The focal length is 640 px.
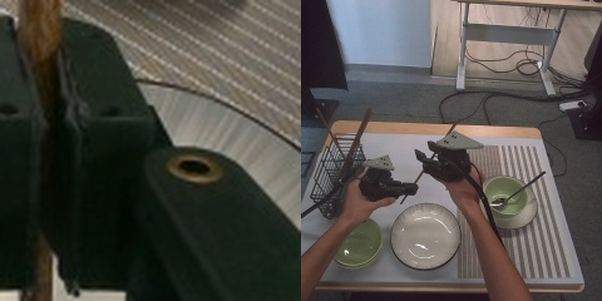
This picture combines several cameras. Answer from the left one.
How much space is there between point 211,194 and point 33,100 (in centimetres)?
2.7

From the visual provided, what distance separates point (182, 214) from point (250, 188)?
0.011 metres

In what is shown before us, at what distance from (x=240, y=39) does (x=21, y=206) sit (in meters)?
0.271

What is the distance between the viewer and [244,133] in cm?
25.8

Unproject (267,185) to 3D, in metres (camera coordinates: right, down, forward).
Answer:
(0.042, 0.012, 0.262)

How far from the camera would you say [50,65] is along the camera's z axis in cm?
10.2

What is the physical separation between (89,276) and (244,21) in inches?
10.91

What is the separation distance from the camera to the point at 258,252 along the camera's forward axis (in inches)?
2.68

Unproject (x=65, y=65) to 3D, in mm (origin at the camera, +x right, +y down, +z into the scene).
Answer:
(-13, -13, 100)

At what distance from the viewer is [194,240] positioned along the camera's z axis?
0.068 m

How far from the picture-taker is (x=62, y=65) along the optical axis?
99 millimetres

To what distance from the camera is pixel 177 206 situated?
0.241 feet

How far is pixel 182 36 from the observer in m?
0.324

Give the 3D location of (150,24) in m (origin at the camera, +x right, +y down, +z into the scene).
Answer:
(-0.001, -0.062, 0.318)

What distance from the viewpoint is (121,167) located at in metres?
0.087

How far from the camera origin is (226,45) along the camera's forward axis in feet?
1.096
